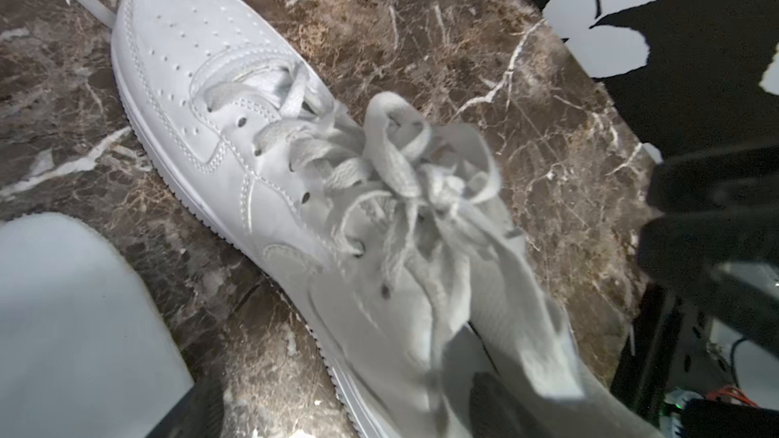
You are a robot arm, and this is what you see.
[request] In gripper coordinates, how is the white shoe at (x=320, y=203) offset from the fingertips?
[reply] Left 0.3 inches, then up 1.1 inches, then forward 2.1 inches.
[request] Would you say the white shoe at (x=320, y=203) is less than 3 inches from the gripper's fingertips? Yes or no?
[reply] Yes.
